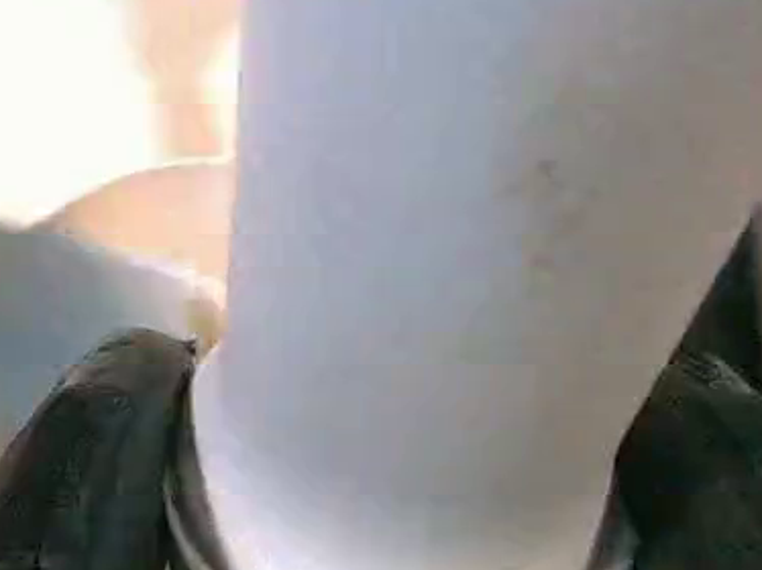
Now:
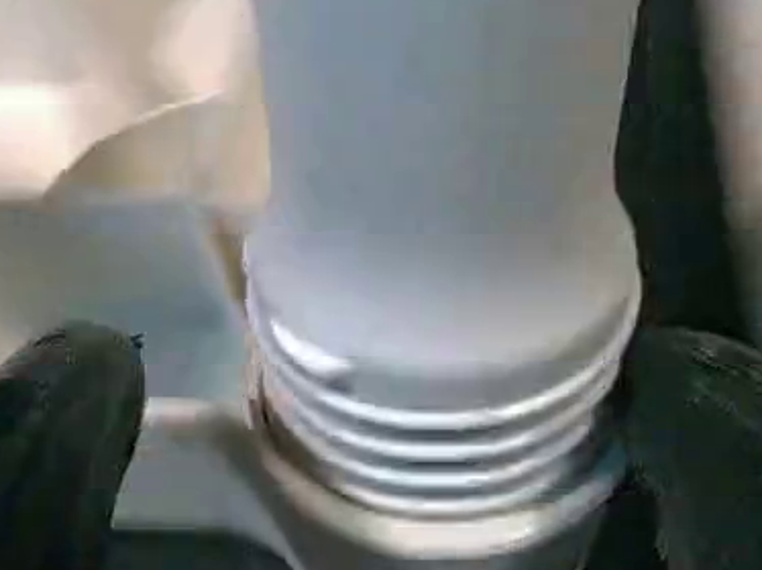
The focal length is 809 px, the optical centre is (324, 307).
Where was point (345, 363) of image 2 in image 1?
moved
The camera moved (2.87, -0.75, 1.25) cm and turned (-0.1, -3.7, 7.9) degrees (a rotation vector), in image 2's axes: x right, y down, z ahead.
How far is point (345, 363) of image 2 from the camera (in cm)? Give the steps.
Match in image 1: it moved, so can't triangulate
Depth ≈ 8.0 cm
